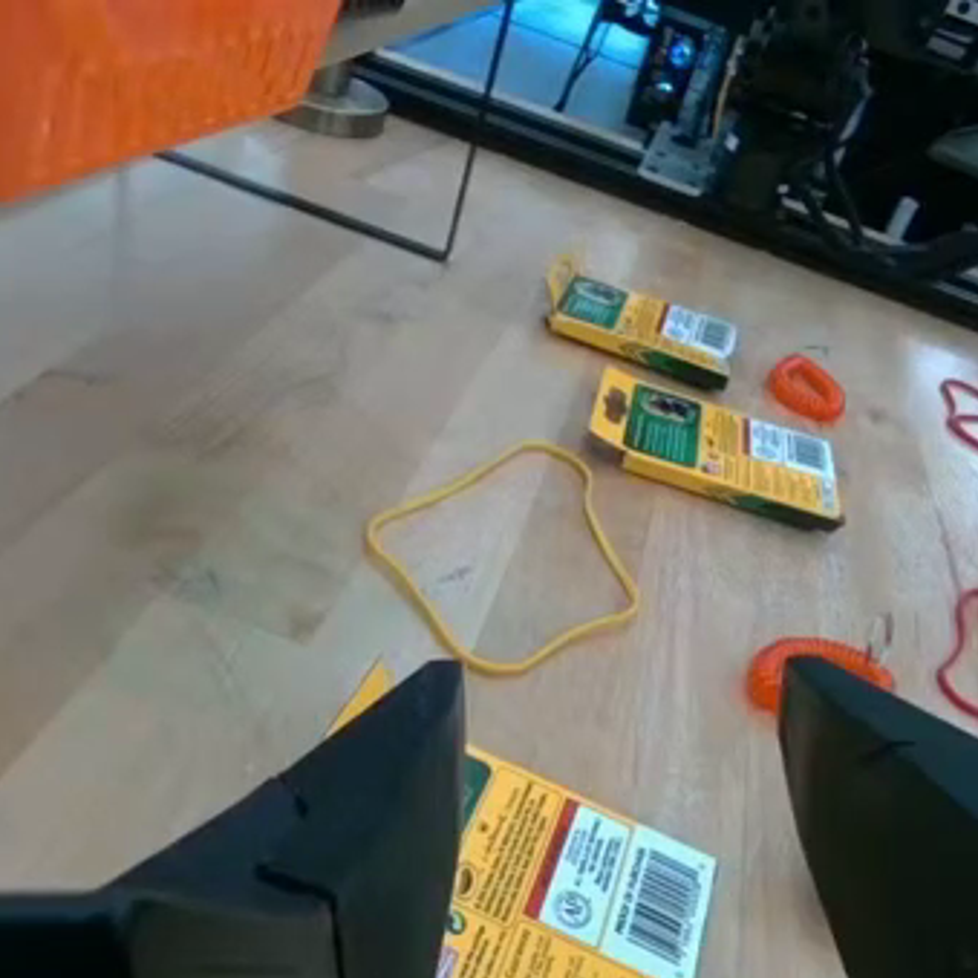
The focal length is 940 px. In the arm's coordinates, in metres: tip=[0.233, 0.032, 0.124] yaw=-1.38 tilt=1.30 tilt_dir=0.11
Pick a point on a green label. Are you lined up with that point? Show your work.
Green label: pixel (667, 416)
Spot straight below the gripper: below the picture
Offset right in the picture ~ 0.084 m
Offset up in the picture ~ 0.292 m
Picture right, in the arm's axes = (cos(yaw), sin(yaw)) = (cos(-1.38), sin(-1.38)) = (0.190, -0.982)
Picture up, in the arm's axes = (-sin(yaw), cos(yaw)) = (0.982, 0.190)
Move = offset right * picture right + offset up * picture up = 0.084 * (0.190, -0.982) + 0.292 * (0.982, 0.190) = (0.303, -0.027) m
Goal = tip + move = (0.233, 0.032) + (0.303, -0.027) = (0.536, 0.005) m
Distance to move = sqrt(0.303**2 + (-0.027)**2) = 0.304 m
Lined up (within 0.02 m)? 0.304 >= 0.02, so no
